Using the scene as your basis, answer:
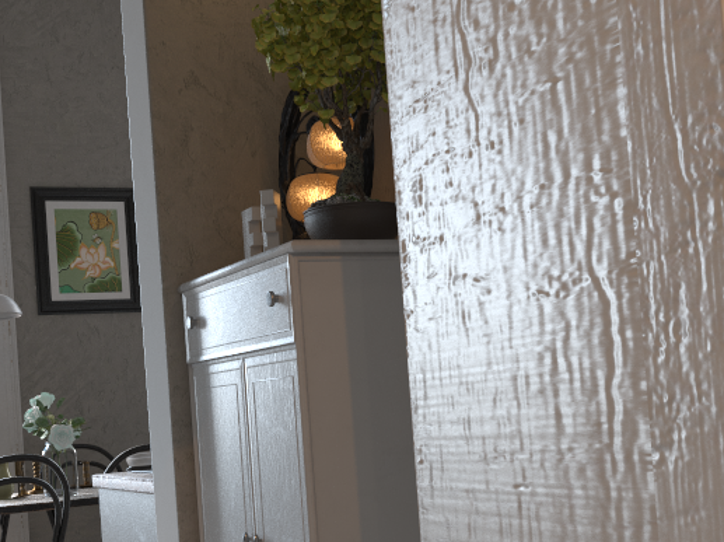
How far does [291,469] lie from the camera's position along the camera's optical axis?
7.24 ft

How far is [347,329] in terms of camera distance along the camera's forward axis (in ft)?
7.22

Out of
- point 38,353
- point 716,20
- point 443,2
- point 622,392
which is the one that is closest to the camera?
point 716,20

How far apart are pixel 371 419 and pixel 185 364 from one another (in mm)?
675

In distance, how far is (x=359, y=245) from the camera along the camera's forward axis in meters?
2.21

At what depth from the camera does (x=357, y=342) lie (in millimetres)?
2205

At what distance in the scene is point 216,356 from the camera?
2534 millimetres

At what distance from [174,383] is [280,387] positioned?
1.77 feet

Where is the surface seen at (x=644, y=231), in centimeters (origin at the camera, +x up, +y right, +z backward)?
(2, 16, -69)

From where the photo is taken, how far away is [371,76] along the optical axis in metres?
2.42

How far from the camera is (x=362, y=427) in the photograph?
7.18 feet

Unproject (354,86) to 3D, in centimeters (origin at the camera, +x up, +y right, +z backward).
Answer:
(36, -1, -248)

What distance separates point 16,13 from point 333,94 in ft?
13.4

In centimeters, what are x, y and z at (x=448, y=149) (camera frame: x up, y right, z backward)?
(9, 6, -88)

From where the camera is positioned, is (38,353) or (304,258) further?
(38,353)

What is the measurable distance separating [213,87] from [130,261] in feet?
11.3

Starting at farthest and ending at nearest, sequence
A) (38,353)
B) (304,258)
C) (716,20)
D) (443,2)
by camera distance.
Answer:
(38,353) > (304,258) > (443,2) > (716,20)

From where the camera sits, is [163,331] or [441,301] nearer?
[441,301]

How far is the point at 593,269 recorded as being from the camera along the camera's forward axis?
2.40ft

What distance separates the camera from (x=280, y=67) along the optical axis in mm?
2321

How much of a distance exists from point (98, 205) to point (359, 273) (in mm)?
4140

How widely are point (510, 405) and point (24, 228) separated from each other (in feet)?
17.9

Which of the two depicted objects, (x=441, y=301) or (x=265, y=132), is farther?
(x=265, y=132)
